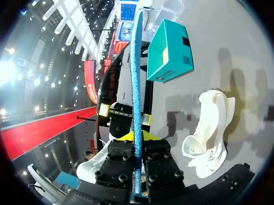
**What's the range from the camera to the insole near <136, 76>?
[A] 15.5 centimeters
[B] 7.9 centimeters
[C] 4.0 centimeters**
[B] 7.9 centimeters

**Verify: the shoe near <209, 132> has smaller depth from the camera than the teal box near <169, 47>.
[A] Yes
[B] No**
[A] Yes

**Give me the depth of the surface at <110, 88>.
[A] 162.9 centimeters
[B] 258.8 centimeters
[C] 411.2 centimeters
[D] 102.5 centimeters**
[B] 258.8 centimeters

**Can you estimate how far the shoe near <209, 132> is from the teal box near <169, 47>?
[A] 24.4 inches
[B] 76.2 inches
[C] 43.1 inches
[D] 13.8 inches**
[D] 13.8 inches

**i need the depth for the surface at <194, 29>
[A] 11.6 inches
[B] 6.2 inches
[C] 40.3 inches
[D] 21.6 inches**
[A] 11.6 inches

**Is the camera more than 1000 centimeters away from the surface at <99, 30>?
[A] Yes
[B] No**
[B] No

